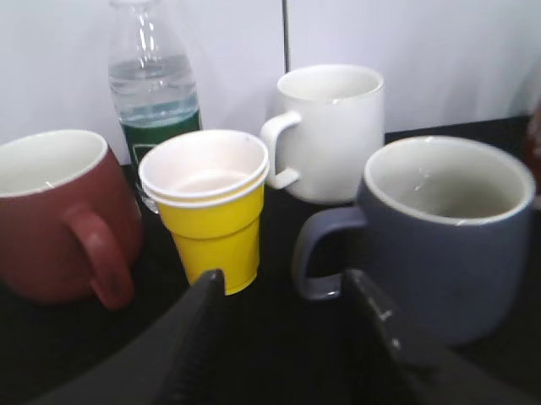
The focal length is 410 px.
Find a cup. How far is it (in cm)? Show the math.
Pixel: (448, 231)
Endpoints: (351, 207), (523, 262)
Size in the image = sqrt((523 - 351)**2 + (262 - 207)**2) = 181 px
Actual size ~ 8.8 cm
Distance from the camera = focal length * actual size / size in the image = 410 * 8.8 / 181 = 19.9 cm
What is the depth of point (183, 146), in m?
0.267
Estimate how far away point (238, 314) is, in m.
0.252
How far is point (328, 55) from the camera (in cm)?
38.6
